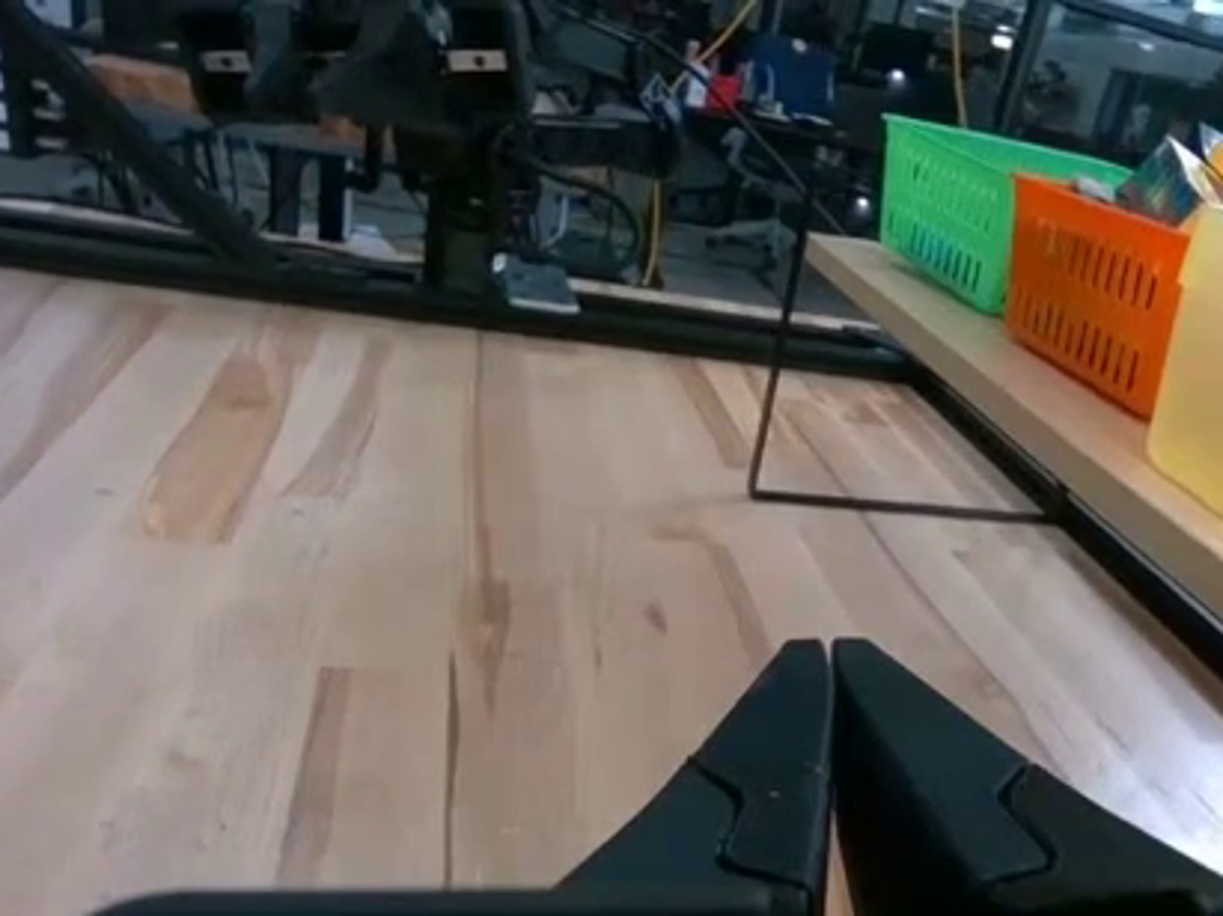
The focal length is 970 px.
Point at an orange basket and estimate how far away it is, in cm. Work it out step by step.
Pixel: (1096, 257)
Endpoints: (1067, 369), (1105, 204)
Size in pixels = √((1105 − 1067)² + (369 − 204)²) = 169 px
Actual size ≈ 5.6 cm
Depth = focal length × actual size ÷ size in pixels = 970 × 5.6 ÷ 169 = 32.1 cm
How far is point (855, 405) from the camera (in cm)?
73.2
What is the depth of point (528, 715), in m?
0.343
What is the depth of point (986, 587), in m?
0.509
